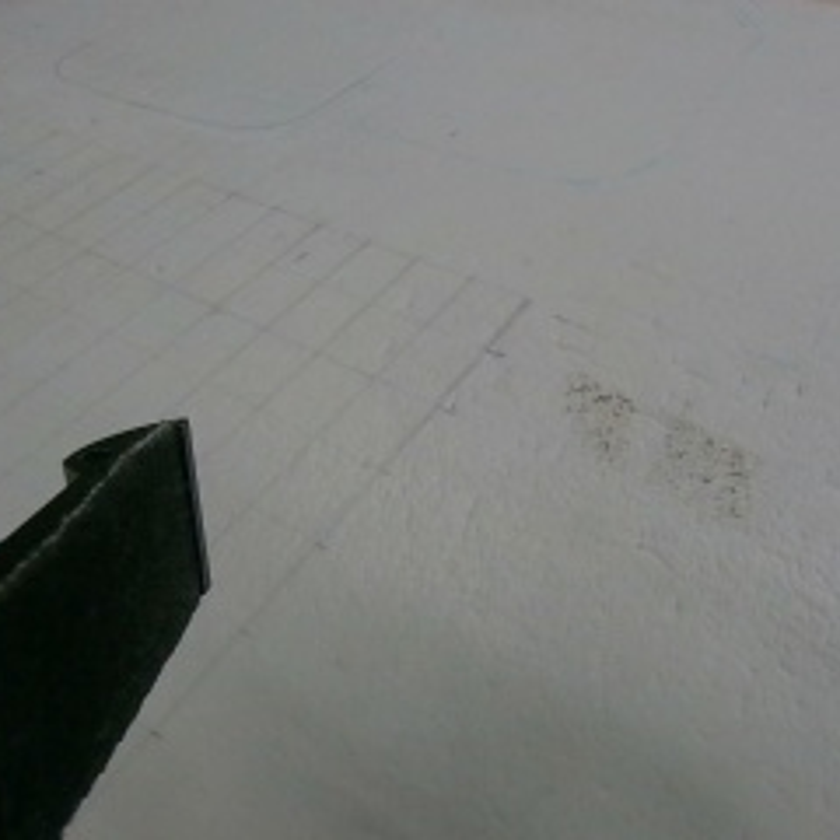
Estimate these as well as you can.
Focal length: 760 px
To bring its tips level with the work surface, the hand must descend 2.1 inches.
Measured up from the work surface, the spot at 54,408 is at 0.0 inches.
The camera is 5.5 inches above the work surface.
